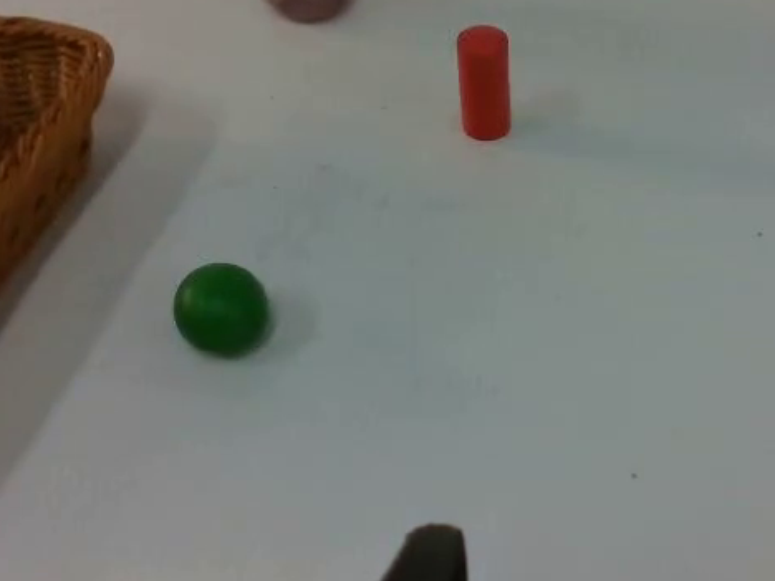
Operator: Can I get the width of the ball? Measure in cm. No need to be exact.
Robot: 4 cm.
Operator: Which is closest to the camera between the ball and the basket?
Robot: The ball.
